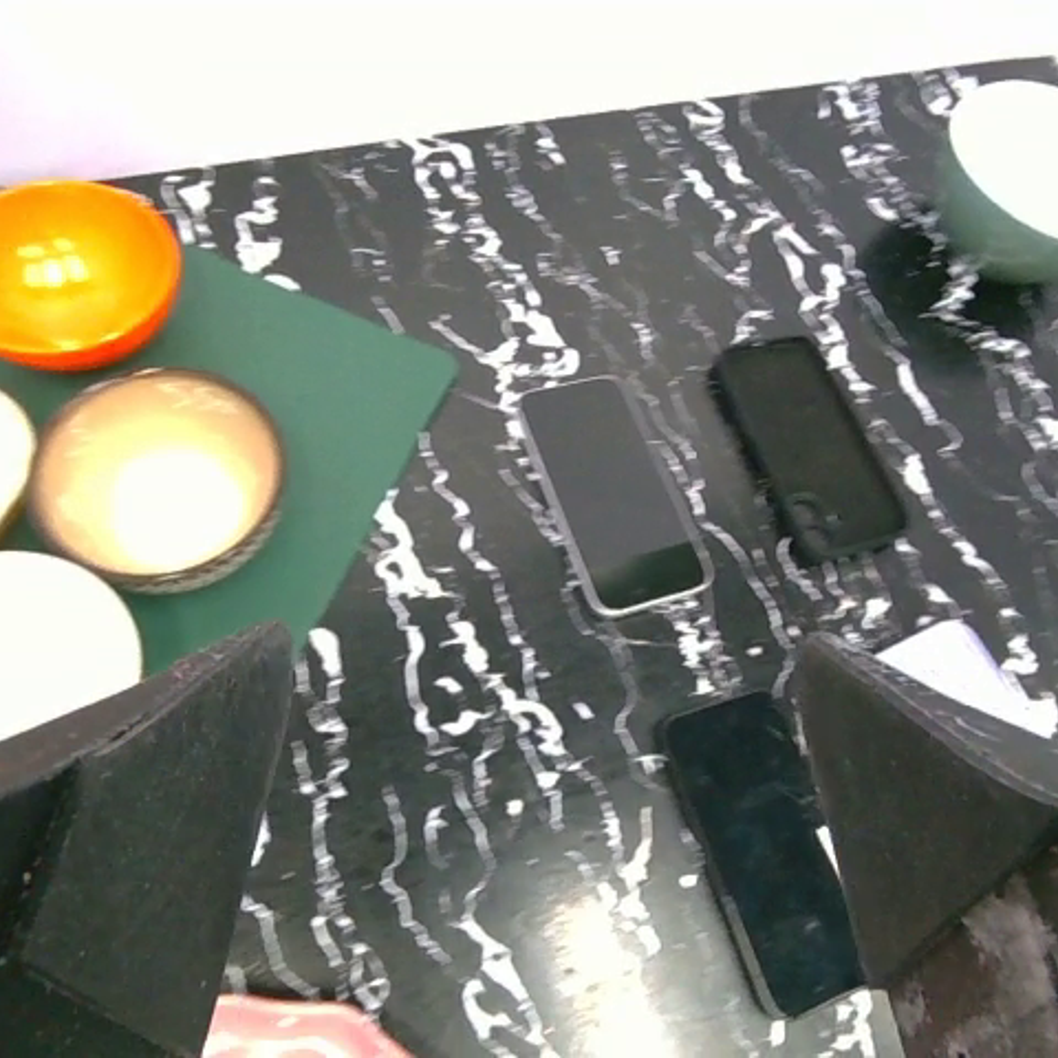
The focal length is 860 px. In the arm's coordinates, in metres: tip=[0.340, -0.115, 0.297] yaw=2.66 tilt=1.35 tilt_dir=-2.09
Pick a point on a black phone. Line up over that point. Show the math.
Black phone: pixel (832, 490)
Going straight down, the gripper lands at: (457, 856)
Error right in the picture ≈ 0.212 m
Error up in the picture ≈ 0.214 m
Picture right, in the arm's axes = (cos(yaw), sin(yaw)) = (cos(2.66), sin(2.66)) = (-0.886, 0.463)
Picture up, in the arm's axes = (-sin(yaw), cos(yaw)) = (-0.463, -0.886)
Move = error right * picture right + error up * picture up = 0.212 * (-0.886, 0.463) + 0.214 * (-0.463, -0.886) = (-0.287, -0.091) m
Target = tip + move = (0.340, -0.115) + (-0.287, -0.091) = (0.053, -0.206) m
Length of the move = sqrt((-0.287)^2 + (-0.091)^2) = 0.301 m
Lined up before the move (within 0.02 m)? 0.301 >= 0.02, so no
